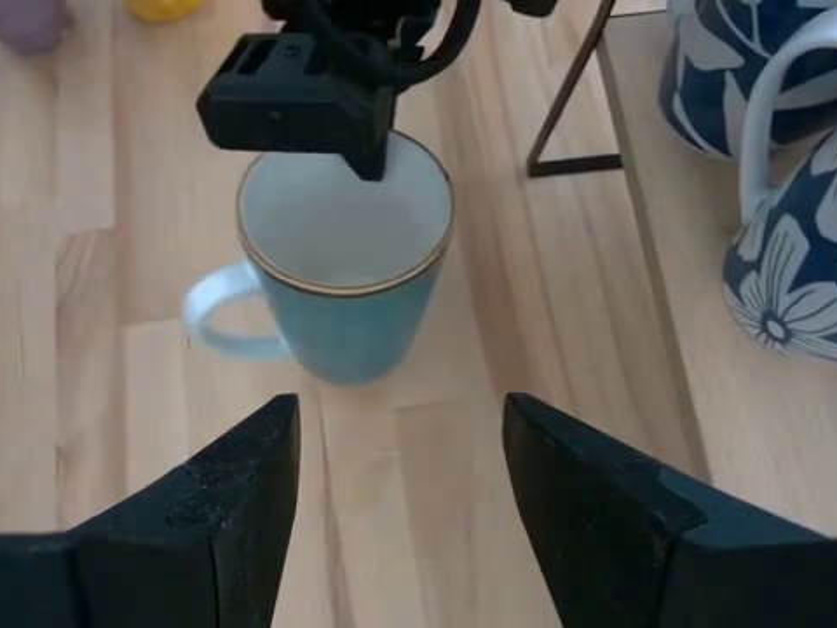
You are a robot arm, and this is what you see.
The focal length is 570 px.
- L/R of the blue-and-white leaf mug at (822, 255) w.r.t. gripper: right
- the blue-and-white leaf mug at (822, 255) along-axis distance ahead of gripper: 0.066 m
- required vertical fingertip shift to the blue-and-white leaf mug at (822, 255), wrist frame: 0.015 m up
